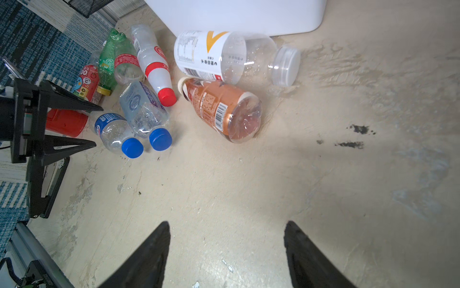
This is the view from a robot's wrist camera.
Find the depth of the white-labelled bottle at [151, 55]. That's 32.1 centimeters.
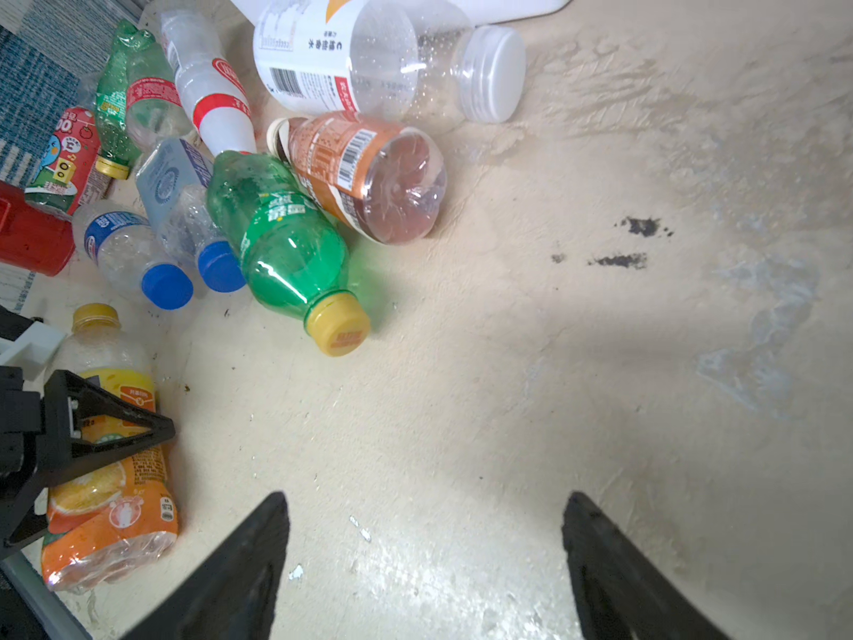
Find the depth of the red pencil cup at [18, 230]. That's 42.8 centimeters.
